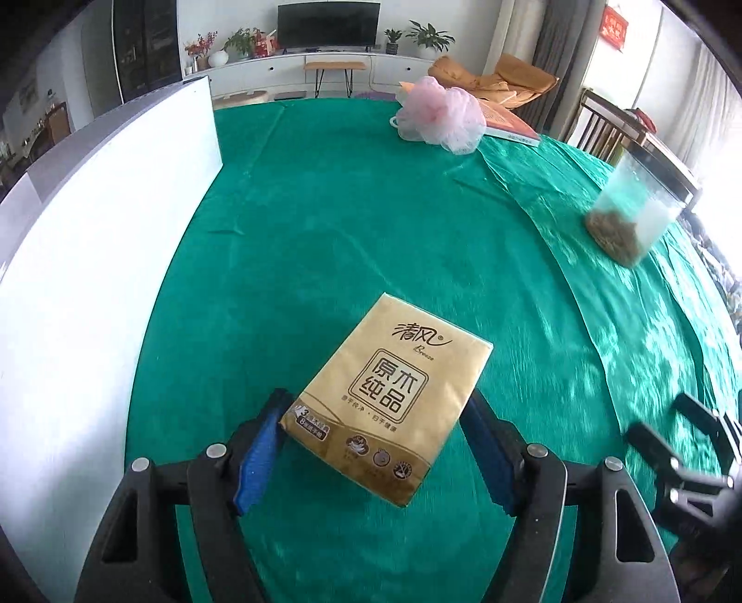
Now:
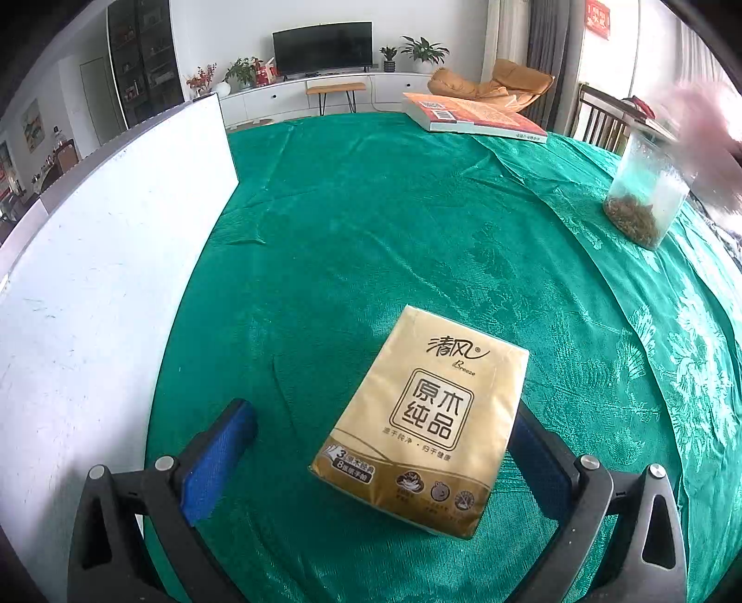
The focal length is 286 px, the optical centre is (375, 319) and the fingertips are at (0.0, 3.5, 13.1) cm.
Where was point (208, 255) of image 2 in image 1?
[187, 243]
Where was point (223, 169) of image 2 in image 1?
[208, 153]
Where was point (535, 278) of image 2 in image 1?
[502, 290]
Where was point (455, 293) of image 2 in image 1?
[420, 299]
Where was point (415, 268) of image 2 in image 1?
[384, 271]
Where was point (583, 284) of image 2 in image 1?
[550, 299]
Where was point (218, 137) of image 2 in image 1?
[204, 121]
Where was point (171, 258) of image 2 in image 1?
[149, 248]
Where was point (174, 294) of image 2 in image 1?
[153, 283]
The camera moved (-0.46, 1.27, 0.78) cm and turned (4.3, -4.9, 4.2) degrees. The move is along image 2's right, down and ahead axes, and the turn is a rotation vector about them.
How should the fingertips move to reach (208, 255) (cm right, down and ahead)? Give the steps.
In image 1: (187, 243)
Lens distortion: too large to triangulate
Depth ~ 17.3 cm
Right of the camera ~ -11.7 cm
Down from the camera ~ -4.4 cm
Offset = (right, down, depth) - fingertips = (-11.7, -4.4, 17.3) - (0.0, 3.5, 13.1) = (-11.7, -7.9, 4.2) cm
Between the fingers? no
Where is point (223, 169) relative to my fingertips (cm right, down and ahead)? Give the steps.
In image 1: (208, 153)
Lens distortion: too large to triangulate
Depth ~ 20.0 cm
Right of the camera ~ -13.4 cm
Down from the camera ~ -13.2 cm
Offset = (right, down, depth) - fingertips = (-13.4, -13.2, 20.0) - (0.0, 3.5, 13.1) = (-13.4, -16.7, 6.9) cm
Between the fingers? no
